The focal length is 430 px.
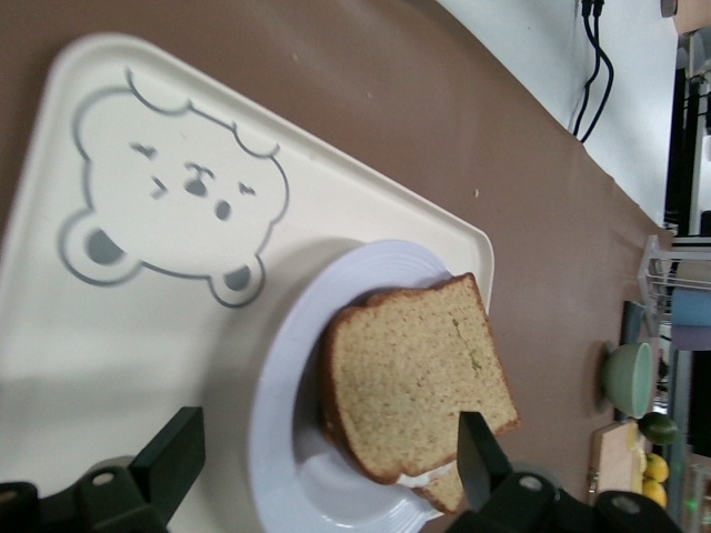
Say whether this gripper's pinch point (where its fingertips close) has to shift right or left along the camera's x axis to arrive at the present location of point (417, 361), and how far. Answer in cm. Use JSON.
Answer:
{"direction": "right", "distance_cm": 4.8}

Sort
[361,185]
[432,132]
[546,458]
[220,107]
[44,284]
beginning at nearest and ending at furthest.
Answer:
1. [44,284]
2. [220,107]
3. [361,185]
4. [432,132]
5. [546,458]

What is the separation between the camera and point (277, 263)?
261 millimetres

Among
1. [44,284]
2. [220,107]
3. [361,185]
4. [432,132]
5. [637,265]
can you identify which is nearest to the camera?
[44,284]

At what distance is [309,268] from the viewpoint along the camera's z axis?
27.9 centimetres

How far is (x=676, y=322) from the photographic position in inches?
37.65

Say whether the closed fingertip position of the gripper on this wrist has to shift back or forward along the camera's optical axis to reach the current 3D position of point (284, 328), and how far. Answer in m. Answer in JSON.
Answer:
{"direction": "forward", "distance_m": 0.067}

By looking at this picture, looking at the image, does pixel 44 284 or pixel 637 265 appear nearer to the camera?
pixel 44 284

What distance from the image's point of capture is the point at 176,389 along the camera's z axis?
8.62 inches

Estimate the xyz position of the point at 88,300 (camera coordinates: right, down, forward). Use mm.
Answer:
(-120, 13, 189)

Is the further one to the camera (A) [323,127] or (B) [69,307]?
(A) [323,127]

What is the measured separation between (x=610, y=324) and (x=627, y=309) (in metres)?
0.104

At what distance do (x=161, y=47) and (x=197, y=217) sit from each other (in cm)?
8.4

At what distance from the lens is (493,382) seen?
0.329 m

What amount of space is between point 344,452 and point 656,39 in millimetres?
1190

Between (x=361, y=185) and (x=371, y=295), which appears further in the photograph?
(x=361, y=185)

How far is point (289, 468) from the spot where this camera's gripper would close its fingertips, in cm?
9.5

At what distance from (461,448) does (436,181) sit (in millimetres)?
276

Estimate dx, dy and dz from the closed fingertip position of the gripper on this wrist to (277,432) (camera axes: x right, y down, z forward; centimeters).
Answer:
(-3.4, 2.6, 7.0)

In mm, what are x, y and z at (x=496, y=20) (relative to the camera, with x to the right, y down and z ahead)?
(146, -267, 454)

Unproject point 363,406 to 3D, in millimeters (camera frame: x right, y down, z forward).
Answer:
(3, 80, 254)

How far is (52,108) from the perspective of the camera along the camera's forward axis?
0.176 meters

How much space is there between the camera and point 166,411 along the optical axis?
0.216 metres

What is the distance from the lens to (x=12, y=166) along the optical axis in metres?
0.170

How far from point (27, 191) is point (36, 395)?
0.084 meters

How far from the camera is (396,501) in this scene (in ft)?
0.993

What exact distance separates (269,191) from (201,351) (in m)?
0.099
